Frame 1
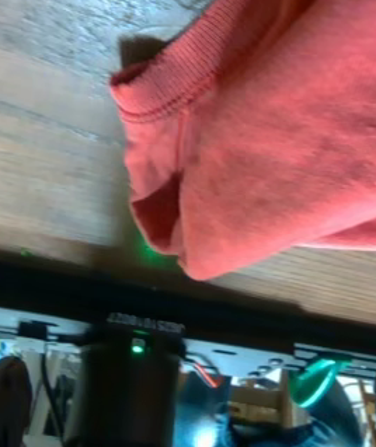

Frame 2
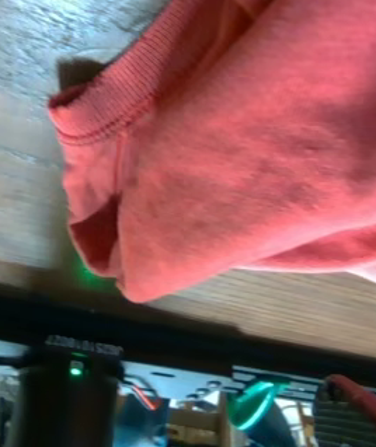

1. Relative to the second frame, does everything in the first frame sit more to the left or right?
right
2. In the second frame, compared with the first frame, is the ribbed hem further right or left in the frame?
left
